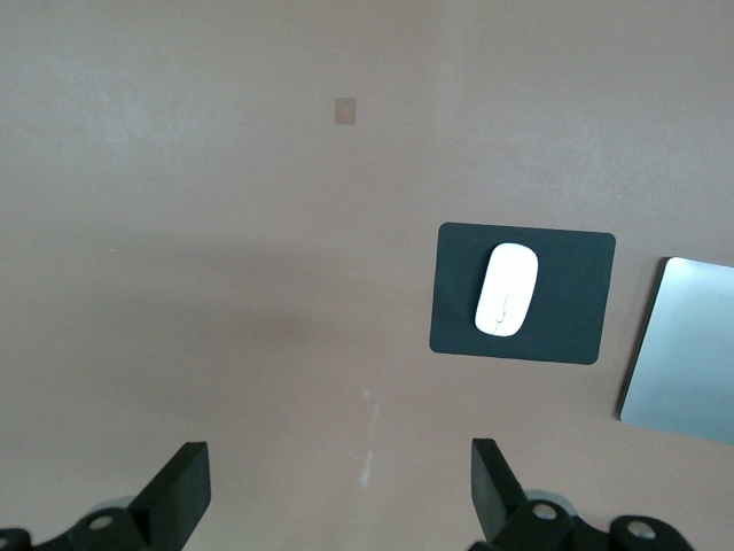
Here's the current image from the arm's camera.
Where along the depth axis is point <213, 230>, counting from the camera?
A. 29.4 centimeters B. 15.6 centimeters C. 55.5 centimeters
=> C
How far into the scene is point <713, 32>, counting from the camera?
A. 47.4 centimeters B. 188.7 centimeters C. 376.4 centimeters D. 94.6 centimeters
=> A
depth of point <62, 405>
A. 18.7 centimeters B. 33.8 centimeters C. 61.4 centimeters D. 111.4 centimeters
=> C
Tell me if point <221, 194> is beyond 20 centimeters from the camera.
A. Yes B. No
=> A
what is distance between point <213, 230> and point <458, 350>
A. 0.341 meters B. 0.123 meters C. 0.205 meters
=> A
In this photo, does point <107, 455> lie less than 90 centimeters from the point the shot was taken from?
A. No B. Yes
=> B
